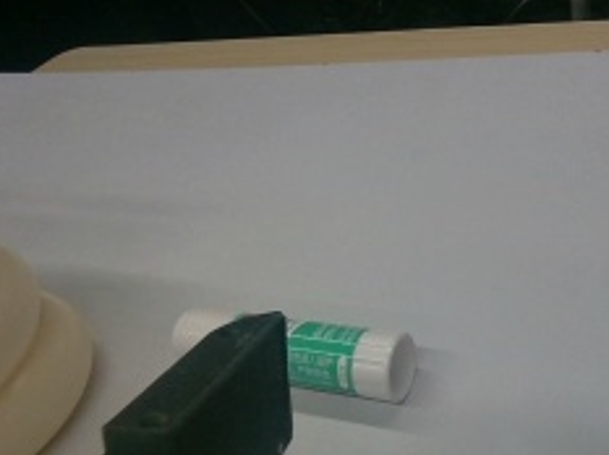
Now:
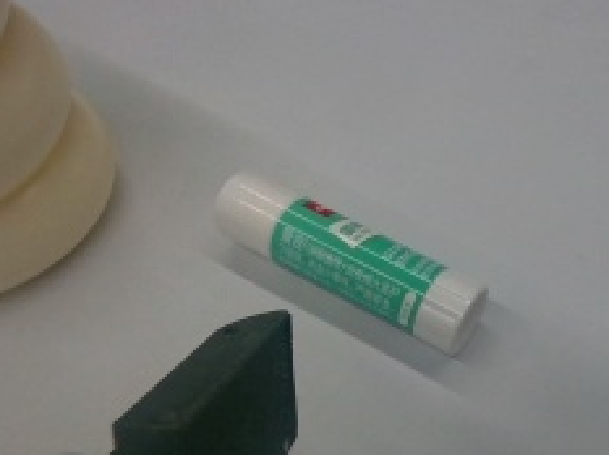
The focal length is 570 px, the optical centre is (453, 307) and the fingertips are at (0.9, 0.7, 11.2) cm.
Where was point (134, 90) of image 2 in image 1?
[99, 280]
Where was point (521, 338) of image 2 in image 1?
[460, 374]
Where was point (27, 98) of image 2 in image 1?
[1, 303]
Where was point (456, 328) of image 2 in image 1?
[386, 374]
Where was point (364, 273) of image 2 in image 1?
[301, 355]
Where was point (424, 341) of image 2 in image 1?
[368, 397]
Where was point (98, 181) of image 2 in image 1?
[79, 357]
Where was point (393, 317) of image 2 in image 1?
[335, 384]
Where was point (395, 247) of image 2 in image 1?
[322, 326]
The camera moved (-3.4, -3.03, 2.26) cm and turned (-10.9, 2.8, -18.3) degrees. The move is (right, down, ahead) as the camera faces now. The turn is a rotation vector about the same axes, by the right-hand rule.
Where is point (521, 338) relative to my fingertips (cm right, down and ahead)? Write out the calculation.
In image 1: (460, 374)
Lens distortion: small
Corrected for the turn = (460, 374) rotated by (10.9, -2.8, 18.3) degrees = (428, 261)
Disparity in x = 428 - 521 = -93 px
Pixels from centre = 428 - 453 = -25 px
Depth = (focal length * move right - pixels from centre * move ahead) / disparity = (570 * (-3.4) - (-25) * 2.26) / (-93) = (-1938 - (-56.5)) / (-93) = -1881.5 / (-93) = 20.2 cm
Right of the camera = (x - centre x) * depth / focal length = (521 - 453) * 20.2 / 570 = 2.4 cm
Down from the camera = (y - centre y) * depth / focal length = (338 - 307) * 20.2 / 570 = 1.1 cm
From the fingertips = (right, down, depth) - fingertips = (2.4, 1.1, 20.2) - (0.9, 0.7, 11.2) = (1.5, 0.4, 9.0) cm
Between the fingers? no
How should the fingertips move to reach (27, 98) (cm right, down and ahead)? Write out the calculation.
In image 1: (1, 303)
Lens distortion: small
Corrected for the turn = (1, 303) rotated by (10.9, -2.8, 18.3) degrees = (-24, 31)
Disparity in y = 31 - 98 = -67 px
Pixels from centre = 31 - 307 = -276 px
Depth = (focal length * move down - pixels from centre * move ahead) / disparity = (570 * (-3.03) - (-276) * 2.26) / (-67) = (-1727.1 - (-623.76)) / (-67) = -1103.34 / (-67) = 16.5 cm
Right of the camera ~ -12.5 cm
Down from the camera ~ -6.2 cm
From the fingertips = (right, down, depth) - fingertips = (-12.5, -6.2, 16.5) - (0.9, 0.7, 11.2) = (-13.4, -6.9, 5.3) cm
Between the fingers? no
